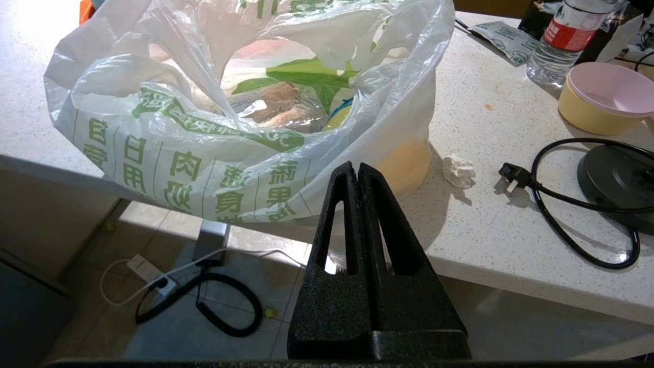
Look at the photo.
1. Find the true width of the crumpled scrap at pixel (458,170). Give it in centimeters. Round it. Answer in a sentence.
Measured across, the crumpled scrap at pixel (458,170) comes to 4 cm.
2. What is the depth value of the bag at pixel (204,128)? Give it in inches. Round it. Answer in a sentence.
The bag at pixel (204,128) lies at roughly 13 in from the camera.
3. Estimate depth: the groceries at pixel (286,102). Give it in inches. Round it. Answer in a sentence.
The distance between the lens and the groceries at pixel (286,102) is 18 in.
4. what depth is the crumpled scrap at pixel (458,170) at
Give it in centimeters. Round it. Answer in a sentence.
From the lens, the crumpled scrap at pixel (458,170) is about 41 cm away.
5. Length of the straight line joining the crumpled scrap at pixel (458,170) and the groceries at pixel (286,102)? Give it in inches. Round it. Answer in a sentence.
A straight line from the crumpled scrap at pixel (458,170) to the groceries at pixel (286,102) would be 10 in long.
